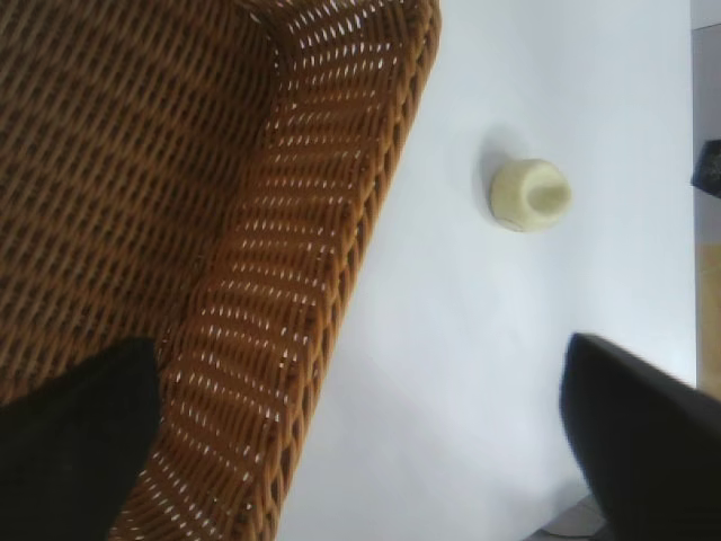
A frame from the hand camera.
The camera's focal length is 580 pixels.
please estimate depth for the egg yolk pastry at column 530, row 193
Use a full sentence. From the lens, the egg yolk pastry at column 530, row 193 is about 41.7 cm away.
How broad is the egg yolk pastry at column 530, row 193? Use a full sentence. The true width of the egg yolk pastry at column 530, row 193 is 6.0 cm.
